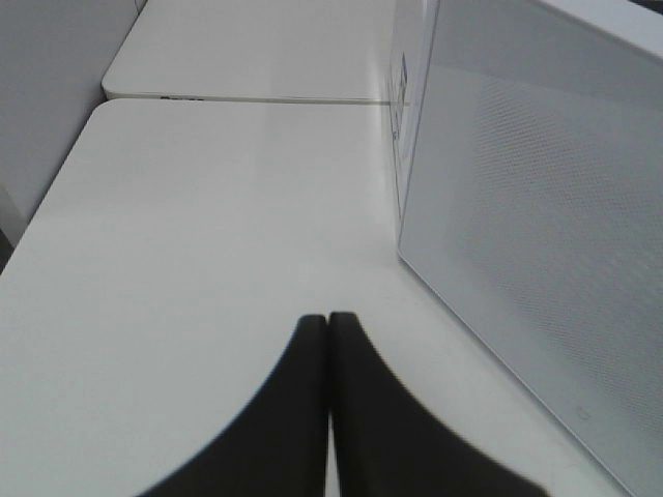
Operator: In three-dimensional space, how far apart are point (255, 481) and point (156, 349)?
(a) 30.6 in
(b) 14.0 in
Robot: (b) 14.0 in
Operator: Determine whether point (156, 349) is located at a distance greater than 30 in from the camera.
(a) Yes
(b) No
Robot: (b) No
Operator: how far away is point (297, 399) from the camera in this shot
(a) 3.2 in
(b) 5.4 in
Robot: (a) 3.2 in
